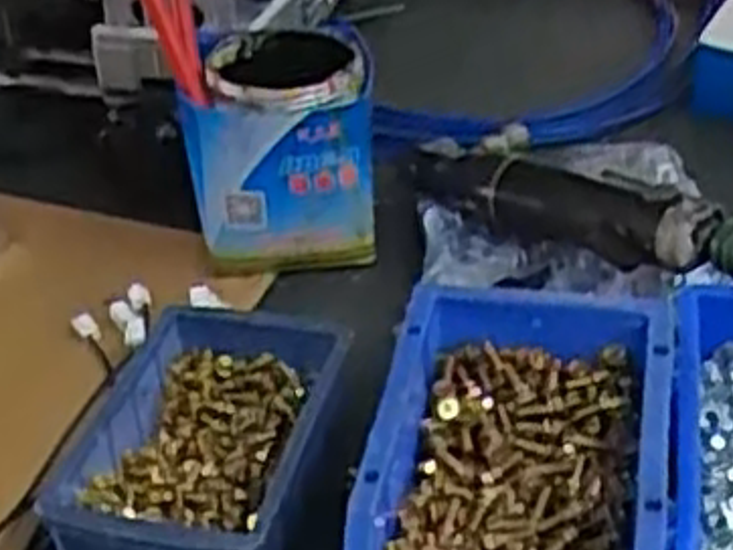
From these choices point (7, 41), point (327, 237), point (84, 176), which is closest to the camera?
point (327, 237)

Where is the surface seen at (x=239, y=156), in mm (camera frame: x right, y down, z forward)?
(-64, -60, 671)

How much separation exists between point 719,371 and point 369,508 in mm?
193

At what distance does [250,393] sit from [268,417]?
0.017 m

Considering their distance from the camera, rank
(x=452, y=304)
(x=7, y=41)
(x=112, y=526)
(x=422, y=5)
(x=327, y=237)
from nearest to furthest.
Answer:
(x=112, y=526)
(x=452, y=304)
(x=327, y=237)
(x=7, y=41)
(x=422, y=5)

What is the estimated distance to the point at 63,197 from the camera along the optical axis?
79.8 cm

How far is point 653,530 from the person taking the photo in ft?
1.475

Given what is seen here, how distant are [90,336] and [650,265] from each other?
0.286 meters

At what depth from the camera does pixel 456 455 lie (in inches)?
21.09

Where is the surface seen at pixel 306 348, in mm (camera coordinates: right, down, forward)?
(-27, 34, 595)

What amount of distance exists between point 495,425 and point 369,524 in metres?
0.098

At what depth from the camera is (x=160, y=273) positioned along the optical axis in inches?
28.28

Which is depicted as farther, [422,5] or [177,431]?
[422,5]

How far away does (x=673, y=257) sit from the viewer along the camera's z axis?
606mm

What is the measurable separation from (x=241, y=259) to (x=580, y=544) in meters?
0.281

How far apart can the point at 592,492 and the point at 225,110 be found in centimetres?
27.9

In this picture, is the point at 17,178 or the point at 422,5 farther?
the point at 422,5

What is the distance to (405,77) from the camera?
3.193 feet

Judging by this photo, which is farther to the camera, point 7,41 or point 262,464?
point 7,41

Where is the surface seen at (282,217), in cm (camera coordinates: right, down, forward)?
(-4.4, -3.0, 69.7)

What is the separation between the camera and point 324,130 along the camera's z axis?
663mm

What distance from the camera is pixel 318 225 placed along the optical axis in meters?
0.704

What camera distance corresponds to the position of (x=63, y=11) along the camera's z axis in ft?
2.661
